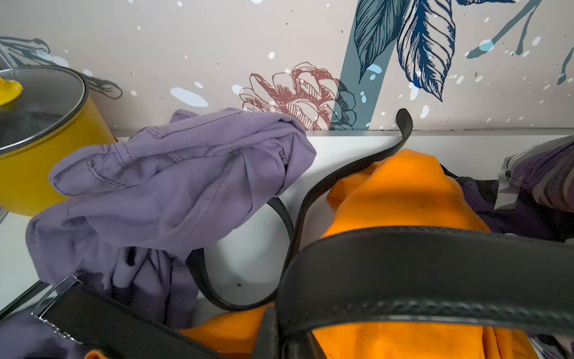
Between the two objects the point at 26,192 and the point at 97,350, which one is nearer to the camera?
the point at 97,350

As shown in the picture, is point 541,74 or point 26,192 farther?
point 541,74

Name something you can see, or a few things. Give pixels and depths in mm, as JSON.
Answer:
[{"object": "metal buckle", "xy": [75, 280], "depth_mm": 225}]

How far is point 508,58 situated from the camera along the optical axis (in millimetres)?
452

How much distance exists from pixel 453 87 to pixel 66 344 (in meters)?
0.69

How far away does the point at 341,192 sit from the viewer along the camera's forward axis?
0.36m

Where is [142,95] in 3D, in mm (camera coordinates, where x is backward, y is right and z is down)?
(-420, -261, -141)

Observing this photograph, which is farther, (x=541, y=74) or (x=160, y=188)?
(x=541, y=74)

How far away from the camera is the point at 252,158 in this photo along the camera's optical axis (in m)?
0.31

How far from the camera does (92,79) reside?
1.282 feet

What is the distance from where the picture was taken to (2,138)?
23.6cm

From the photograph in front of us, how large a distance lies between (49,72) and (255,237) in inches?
13.78

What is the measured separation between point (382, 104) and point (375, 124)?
1.66 inches

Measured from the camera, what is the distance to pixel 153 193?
241 millimetres

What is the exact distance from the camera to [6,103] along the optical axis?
25.4 centimetres

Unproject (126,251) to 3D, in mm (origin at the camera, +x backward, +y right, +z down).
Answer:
(-231, -162, 68)

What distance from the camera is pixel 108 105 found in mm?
424

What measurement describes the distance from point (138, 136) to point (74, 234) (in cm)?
12.4
